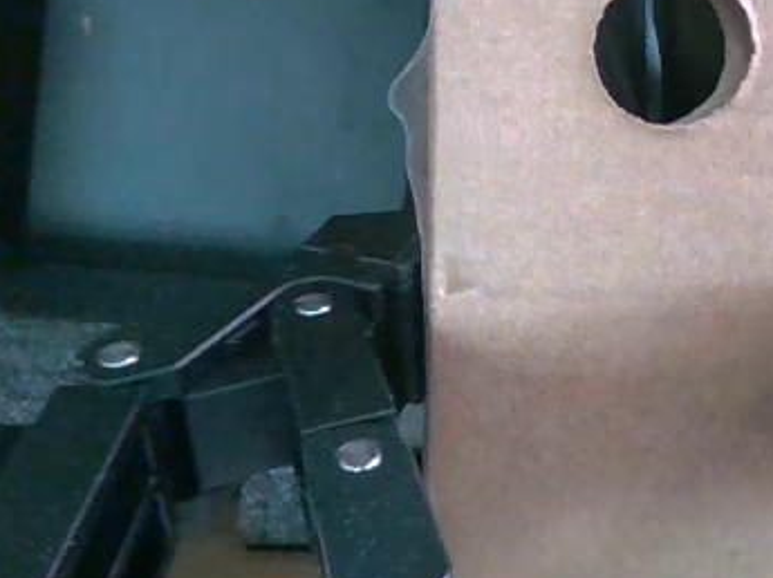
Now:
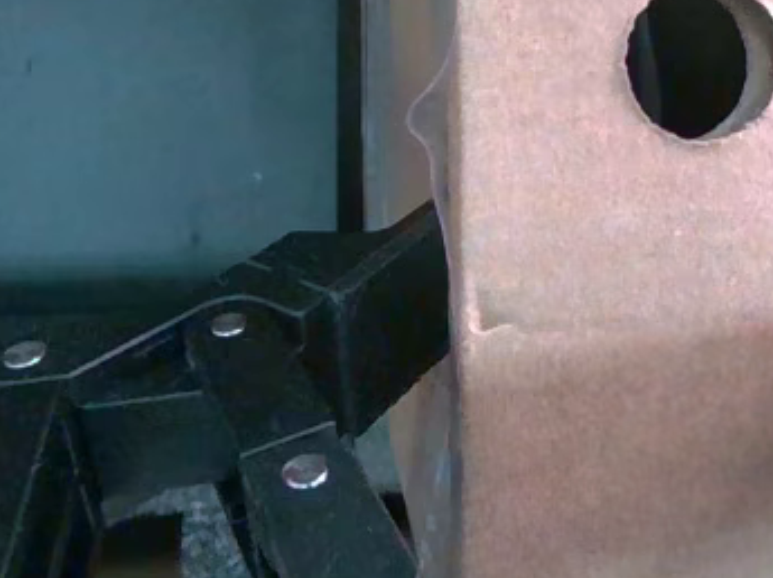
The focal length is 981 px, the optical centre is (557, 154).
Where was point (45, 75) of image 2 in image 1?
[177, 70]
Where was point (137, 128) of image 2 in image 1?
[245, 124]
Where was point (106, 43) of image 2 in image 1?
[230, 50]
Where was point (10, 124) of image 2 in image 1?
[143, 108]
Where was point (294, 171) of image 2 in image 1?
[370, 176]
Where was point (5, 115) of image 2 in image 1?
[140, 100]
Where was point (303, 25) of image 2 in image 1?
[393, 53]
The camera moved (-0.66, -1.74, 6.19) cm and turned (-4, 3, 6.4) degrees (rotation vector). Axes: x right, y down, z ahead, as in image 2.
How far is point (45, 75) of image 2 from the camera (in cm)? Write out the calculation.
Match in image 1: (177, 70)
Lens distortion: small
With the camera's turn undone = (177, 70) rotated by (4, -3, -6.4) degrees = (103, 45)
Shift in x = 103 − 45 = 58 px
Pixels from centre = 103 − 557 = -454 px
Depth = (focal length × move right − pixels from centre × move ahead) ÷ shift = (981 × (-0.66) − (-454) × 6.19) ÷ 58 = (-647.46 − (-2810.26)) ÷ 58 = 2162.8 ÷ 58 = 37.3 cm
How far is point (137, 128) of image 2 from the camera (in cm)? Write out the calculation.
Match in image 1: (245, 124)
Lens distortion: small
With the camera's turn undone = (245, 124) rotated by (4, -3, -6.4) degrees = (181, 93)
Shift in x = 181 − 137 = 44 px
Pixels from centre = 181 − 557 = -376 px
Depth = (focal length × move right − pixels from centre × move ahead) ÷ shift = (981 × (-0.66) − (-376) × 6.19) ÷ 44 = (-647.46 − (-2327.44)) ÷ 44 = 1679.98 ÷ 44 = 38.2 cm
